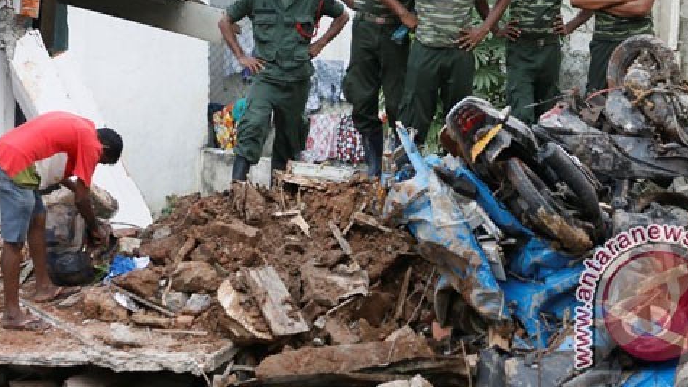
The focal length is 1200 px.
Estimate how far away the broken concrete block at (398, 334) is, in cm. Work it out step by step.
Opposite edges: (385, 338), (416, 334)
Real span ≈ 18.3 cm
Span in the image = √((416 - 385)² + (338 - 334)²) = 31 px
Distance = focal length × real span / span in the image = 1200 × 18.3 / 31 = 708.4 cm
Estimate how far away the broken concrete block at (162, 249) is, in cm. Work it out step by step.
Opposite edges: (140, 249), (184, 241)
Real span ≈ 30.6 cm
Span in the image = √((184 - 140)² + (249 - 241)²) = 45 px
Distance = focal length × real span / span in the image = 1200 × 30.6 / 45 = 816.0 cm
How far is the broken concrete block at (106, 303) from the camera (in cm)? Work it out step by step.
Opposite edges: (79, 305), (128, 313)
Real span ≈ 31.2 cm
Span in the image = √((128 - 79)² + (313 - 305)²) = 50 px
Distance = focal length × real span / span in the image = 1200 × 31.2 / 50 = 748.8 cm
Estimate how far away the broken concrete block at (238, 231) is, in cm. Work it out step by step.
Opposite edges: (212, 223), (259, 241)
Real span ≈ 33.8 cm
Span in the image = √((259 - 212)² + (241 - 223)²) = 50 px
Distance = focal length × real span / span in the image = 1200 × 33.8 / 50 = 811.2 cm
